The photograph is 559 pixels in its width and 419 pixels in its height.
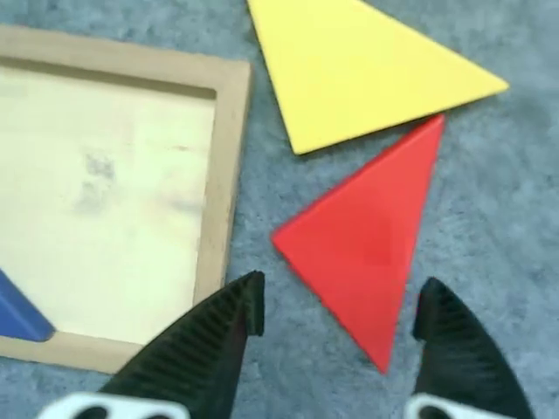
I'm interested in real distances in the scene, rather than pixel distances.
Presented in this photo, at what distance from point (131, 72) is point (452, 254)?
0.412 feet

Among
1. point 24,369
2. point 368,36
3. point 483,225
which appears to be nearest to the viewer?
point 368,36

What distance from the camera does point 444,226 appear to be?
142mm

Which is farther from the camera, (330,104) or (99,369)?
(99,369)

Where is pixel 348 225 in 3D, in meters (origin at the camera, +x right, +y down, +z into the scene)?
(0.020, 0.005, 0.134)

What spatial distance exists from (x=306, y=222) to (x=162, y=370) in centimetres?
6.8

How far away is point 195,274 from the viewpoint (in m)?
0.148

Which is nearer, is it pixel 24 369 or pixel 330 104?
pixel 330 104

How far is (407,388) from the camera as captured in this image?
16.1 cm

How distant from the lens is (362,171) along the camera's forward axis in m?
0.131

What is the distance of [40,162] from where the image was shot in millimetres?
138

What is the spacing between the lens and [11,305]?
0.147 m

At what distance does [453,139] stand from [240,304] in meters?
0.089

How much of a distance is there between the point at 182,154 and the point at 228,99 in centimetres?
2.7

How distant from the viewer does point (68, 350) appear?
15.3 centimetres

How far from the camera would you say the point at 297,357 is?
6.24 inches

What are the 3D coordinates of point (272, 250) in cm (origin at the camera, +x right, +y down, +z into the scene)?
(-0.7, 1.5, 14.7)

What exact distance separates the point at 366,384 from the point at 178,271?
8.8 centimetres

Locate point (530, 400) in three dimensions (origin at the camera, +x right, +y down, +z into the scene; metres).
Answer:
(0.099, 0.078, 0.161)

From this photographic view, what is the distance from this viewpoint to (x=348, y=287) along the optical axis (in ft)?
0.460

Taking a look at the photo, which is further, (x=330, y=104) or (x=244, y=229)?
(x=244, y=229)

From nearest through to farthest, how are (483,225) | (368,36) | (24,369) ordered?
(368,36) → (483,225) → (24,369)

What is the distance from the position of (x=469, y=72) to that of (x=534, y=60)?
25 millimetres
